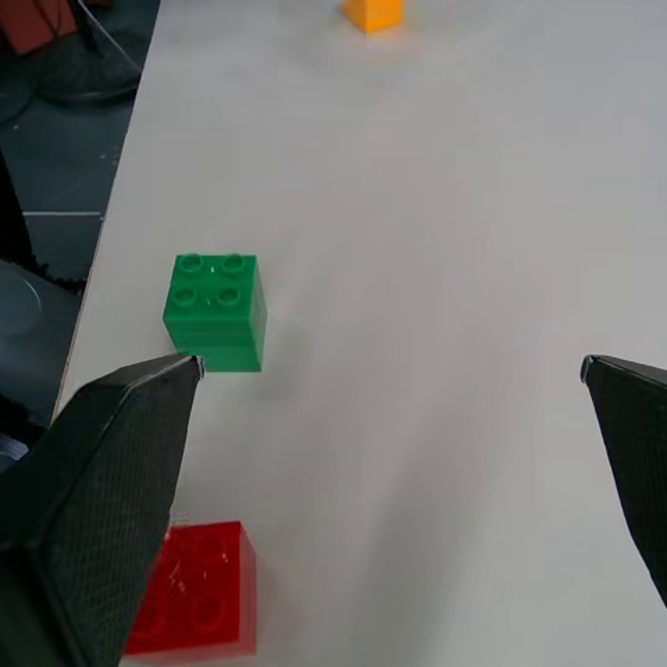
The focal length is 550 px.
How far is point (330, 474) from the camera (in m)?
0.193
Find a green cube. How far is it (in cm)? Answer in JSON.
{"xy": [216, 307], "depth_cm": 19.2}
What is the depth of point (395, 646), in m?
0.164
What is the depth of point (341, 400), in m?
0.210
